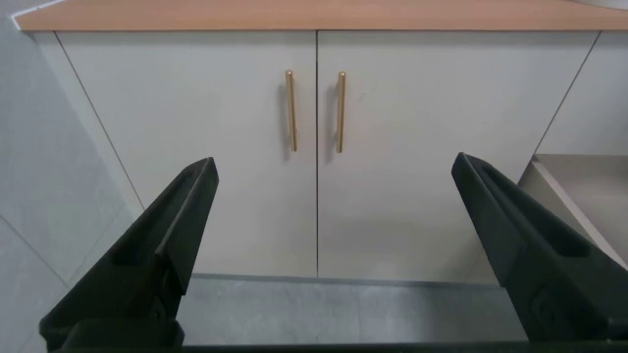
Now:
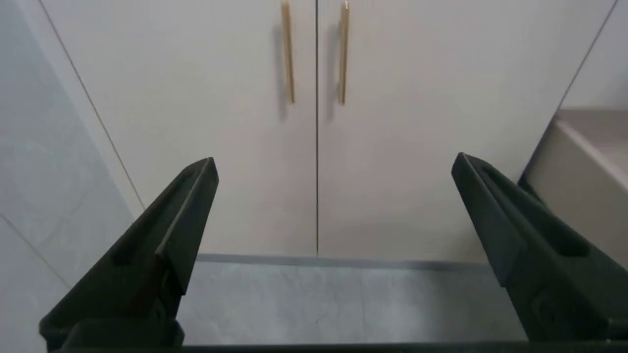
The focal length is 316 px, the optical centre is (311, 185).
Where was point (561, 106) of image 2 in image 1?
[538, 151]
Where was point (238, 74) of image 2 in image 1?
[246, 123]
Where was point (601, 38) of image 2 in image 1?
[571, 97]
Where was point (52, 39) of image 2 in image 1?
[78, 94]
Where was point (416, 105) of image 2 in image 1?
[407, 150]
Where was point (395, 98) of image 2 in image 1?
[388, 144]
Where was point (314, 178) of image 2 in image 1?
[314, 210]
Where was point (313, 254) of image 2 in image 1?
[313, 274]
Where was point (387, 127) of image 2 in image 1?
[380, 168]
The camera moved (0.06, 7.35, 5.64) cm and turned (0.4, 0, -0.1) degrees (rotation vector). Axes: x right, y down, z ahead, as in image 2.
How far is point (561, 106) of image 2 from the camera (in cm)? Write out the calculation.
Match in image 1: (538, 151)
Lens distortion: too large to triangulate
Depth by eye ≈ 50.0 cm
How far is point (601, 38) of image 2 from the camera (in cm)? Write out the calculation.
Match in image 1: (571, 97)
Lens distortion: too large to triangulate
Depth by eye ≈ 43.2 cm
